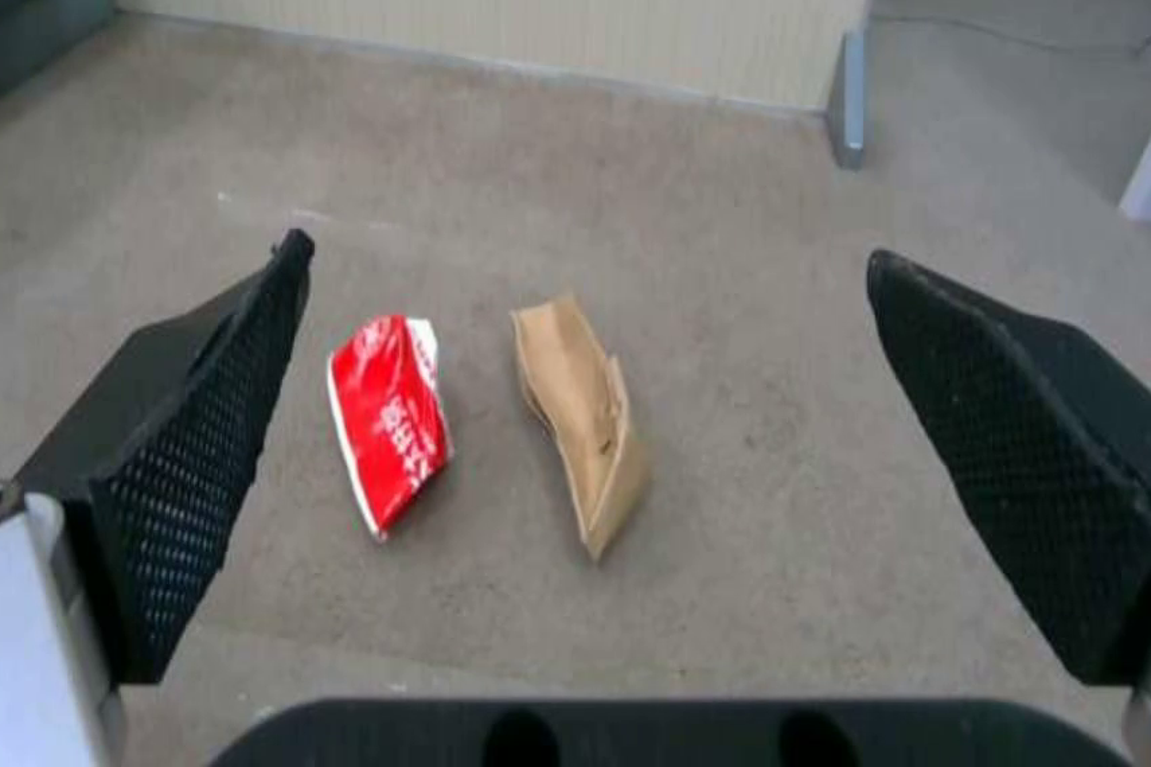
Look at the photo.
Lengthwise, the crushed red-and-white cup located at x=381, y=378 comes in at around 15.0 centimetres.
